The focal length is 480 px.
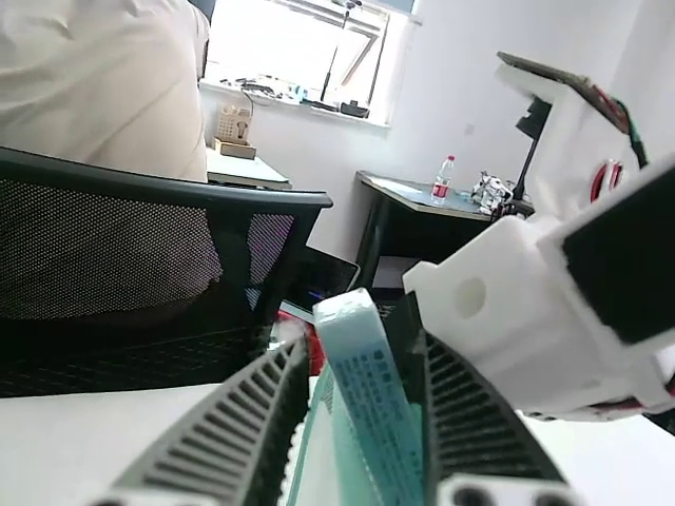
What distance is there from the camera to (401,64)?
269.3 cm

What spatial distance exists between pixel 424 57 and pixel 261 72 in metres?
0.95

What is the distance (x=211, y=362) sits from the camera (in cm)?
67.8

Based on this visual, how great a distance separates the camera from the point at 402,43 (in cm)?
265.8

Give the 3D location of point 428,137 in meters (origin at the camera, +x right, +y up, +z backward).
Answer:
(0.541, 0.709, -2.875)

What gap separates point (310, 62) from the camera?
99.49 inches

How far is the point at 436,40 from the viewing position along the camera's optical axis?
2.73m

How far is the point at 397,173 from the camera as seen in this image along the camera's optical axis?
2.86 meters

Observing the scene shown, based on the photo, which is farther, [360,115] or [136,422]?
[360,115]

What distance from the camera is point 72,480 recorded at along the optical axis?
0.34 m

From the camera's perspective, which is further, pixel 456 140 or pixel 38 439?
pixel 456 140

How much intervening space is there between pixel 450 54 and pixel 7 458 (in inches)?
114.44

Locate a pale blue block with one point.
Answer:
[371, 416]

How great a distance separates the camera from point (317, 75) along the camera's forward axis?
8.389ft

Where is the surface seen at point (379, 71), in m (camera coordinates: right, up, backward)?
(0.224, 1.027, -2.663)

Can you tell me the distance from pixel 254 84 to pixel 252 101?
0.279 feet

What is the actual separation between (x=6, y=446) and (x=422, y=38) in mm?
2802

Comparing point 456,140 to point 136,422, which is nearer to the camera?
point 136,422
